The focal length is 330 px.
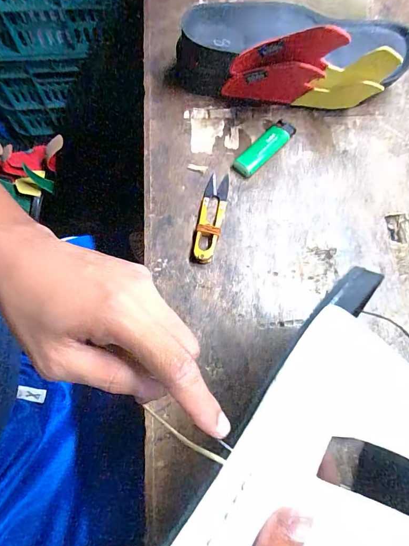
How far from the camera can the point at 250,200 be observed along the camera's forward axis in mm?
339

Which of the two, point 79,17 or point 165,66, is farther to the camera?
point 79,17

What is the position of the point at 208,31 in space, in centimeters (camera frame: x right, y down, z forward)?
(0.3, -25.9, 35.2)

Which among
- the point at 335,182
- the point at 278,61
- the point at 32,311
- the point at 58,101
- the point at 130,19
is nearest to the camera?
the point at 32,311

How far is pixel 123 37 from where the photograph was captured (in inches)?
24.78

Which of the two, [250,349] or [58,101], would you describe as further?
[58,101]

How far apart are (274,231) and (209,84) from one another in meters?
0.186

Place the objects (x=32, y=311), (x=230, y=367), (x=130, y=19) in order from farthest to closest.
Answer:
(x=130, y=19), (x=230, y=367), (x=32, y=311)

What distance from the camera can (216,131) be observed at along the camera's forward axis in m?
0.366

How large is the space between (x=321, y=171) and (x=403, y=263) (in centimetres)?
12.5

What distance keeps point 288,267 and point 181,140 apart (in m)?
0.182

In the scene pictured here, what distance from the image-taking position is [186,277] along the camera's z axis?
30.7 cm

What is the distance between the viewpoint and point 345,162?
0.361 m

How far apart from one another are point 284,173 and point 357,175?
7.8cm

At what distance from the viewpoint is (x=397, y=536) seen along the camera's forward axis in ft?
0.538

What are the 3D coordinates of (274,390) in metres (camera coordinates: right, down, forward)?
(0.039, 0.067, 0.188)

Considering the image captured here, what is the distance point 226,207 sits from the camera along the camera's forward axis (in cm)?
33.3

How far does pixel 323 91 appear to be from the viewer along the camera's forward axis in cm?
34.9

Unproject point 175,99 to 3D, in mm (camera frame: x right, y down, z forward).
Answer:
(-34, -201, 379)

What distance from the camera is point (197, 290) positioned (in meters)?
0.304

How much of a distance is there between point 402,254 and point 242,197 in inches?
6.59

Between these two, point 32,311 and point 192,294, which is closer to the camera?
point 32,311
